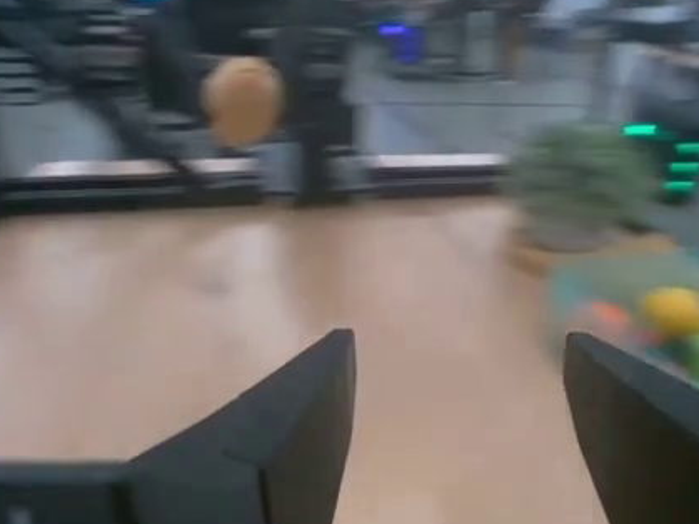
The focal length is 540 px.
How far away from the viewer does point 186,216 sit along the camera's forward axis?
25.74 inches

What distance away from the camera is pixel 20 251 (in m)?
0.560

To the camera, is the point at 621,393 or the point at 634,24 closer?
the point at 621,393

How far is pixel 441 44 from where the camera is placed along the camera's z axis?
5.110m

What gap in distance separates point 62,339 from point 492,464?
0.333m

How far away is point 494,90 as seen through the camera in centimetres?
501.2

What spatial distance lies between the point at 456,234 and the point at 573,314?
0.832 ft

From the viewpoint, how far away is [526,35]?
4.785 metres

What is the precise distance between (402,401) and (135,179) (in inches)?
18.83

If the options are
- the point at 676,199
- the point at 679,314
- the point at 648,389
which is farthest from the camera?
the point at 676,199

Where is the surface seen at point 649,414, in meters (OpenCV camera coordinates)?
(0.042, 0.021, 0.070)

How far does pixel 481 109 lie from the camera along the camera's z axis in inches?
194.01

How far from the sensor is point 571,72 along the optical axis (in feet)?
15.541

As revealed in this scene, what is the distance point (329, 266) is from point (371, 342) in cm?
13.5

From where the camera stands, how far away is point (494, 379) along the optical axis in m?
0.401

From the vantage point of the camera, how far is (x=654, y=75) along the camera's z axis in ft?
12.178

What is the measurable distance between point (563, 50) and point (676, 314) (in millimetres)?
4997

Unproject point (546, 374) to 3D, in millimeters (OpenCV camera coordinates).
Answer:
(155, 88, 408)

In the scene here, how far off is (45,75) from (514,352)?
1.823ft

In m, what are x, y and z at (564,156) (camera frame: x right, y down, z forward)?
(0.214, -0.105, 0.517)

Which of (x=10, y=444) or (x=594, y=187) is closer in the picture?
(x=10, y=444)

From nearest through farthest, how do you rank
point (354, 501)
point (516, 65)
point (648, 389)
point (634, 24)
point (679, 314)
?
point (648, 389)
point (354, 501)
point (679, 314)
point (634, 24)
point (516, 65)

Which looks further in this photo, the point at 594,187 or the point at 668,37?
the point at 668,37
